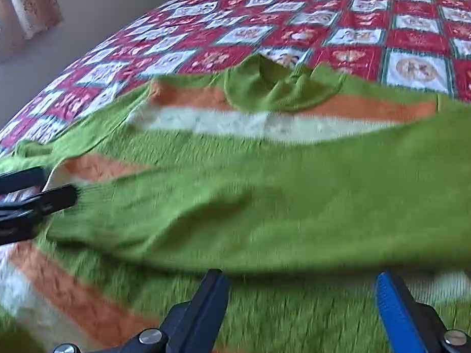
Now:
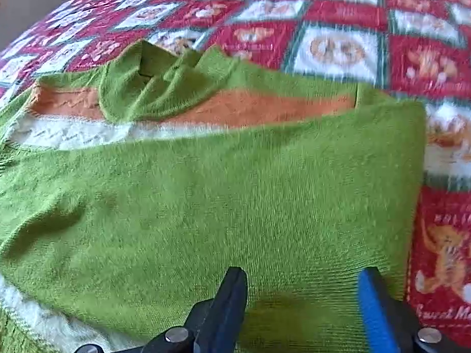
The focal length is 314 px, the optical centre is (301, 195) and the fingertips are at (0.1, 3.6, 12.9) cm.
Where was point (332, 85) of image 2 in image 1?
[418, 95]
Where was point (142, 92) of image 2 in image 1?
[271, 91]
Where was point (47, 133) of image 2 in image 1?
[177, 119]
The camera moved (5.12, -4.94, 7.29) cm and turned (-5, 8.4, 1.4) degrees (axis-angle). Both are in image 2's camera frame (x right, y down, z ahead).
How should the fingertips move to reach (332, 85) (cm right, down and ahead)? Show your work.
Match in image 1: (418, 95)
Lens distortion: too large to triangulate
Depth by eye ~ 22.1 cm
Right of the camera ~ 2.3 cm
Down from the camera ~ -8.1 cm
Offset = (right, down, depth) - fingertips = (2.3, -8.1, 22.1) - (0.1, 3.6, 12.9) = (2.2, -11.7, 9.2) cm
Between the fingers? no
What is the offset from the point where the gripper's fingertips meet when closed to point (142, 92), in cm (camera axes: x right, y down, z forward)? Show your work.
Match in image 1: (271, 91)
Lens distortion: too large to triangulate
Depth by eye ~ 22.4 cm
Right of the camera ~ -13.1 cm
Down from the camera ~ -8.5 cm
Offset = (right, down, depth) - fingertips = (-13.1, -8.5, 22.4) - (0.1, 3.6, 12.9) = (-13.2, -12.1, 9.5) cm
Between the fingers? no
